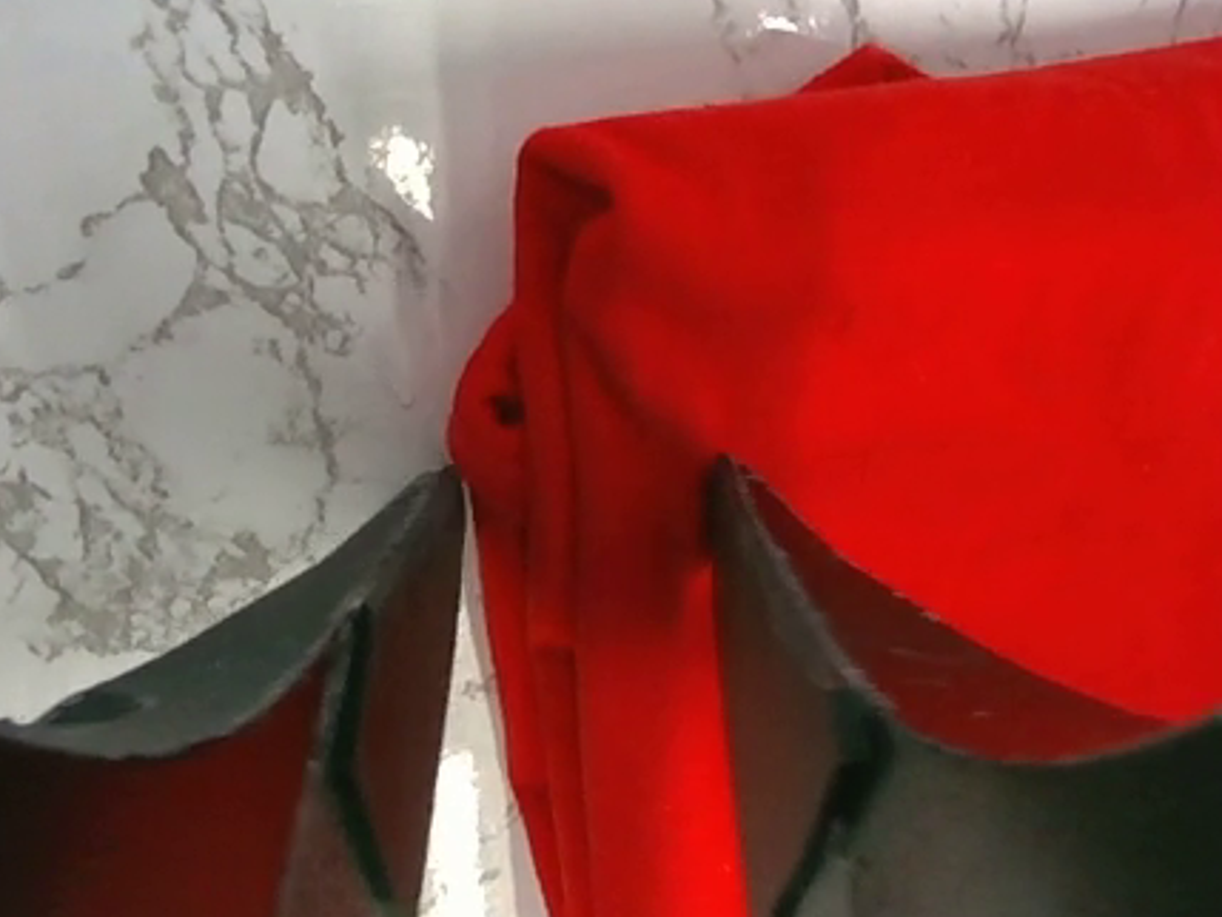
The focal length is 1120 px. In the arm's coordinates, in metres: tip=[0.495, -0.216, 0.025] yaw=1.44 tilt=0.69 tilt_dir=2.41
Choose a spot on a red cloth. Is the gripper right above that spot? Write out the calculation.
Red cloth: at (1103, 348)
Going straight down, the gripper lands at: (578, 493)
Offset right in the picture ≈ 0.085 m
Offset up in the picture ≈ 0.011 m
Picture right, in the arm's axes = (cos(yaw), sin(yaw)) = (cos(1.44), sin(1.44)) = (0.130, 0.991)
Picture up, in the arm's axes = (-sin(yaw), cos(yaw)) = (-0.991, 0.130)
Move = offset right * picture right + offset up * picture up = 0.085 * (0.130, 0.991) + 0.011 * (-0.991, 0.130) = (0.000, 0.086) m
Target = tip + move = (0.495, -0.216) + (0.000, 0.086) = (0.495, -0.130) m
Distance to move = sqrt(0.000^2 + 0.086^2) = 0.086 m
Lined up (within 0.02 m)? 0.086 >= 0.02, so no
